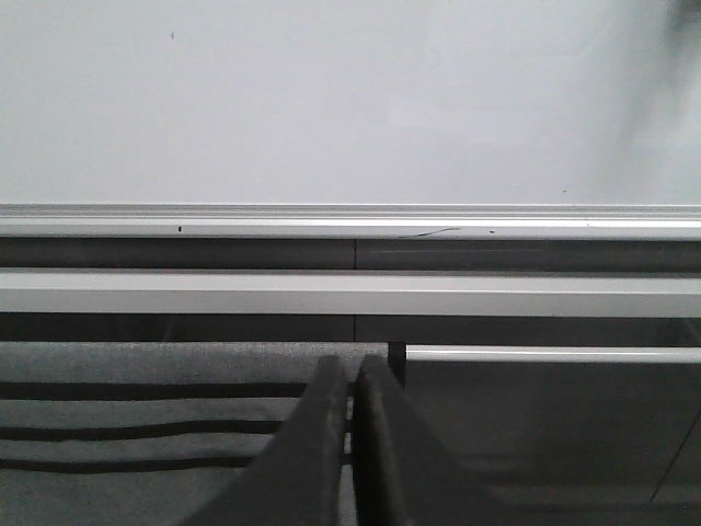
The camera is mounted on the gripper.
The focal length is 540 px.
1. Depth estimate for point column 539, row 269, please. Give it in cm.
30.9
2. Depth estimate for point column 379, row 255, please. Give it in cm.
30.4
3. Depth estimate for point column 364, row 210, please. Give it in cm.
27.7
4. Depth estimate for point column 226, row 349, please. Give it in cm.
33.8
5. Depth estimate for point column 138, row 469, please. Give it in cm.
40.0
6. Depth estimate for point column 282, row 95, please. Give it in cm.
24.4
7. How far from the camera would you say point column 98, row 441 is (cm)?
38.0
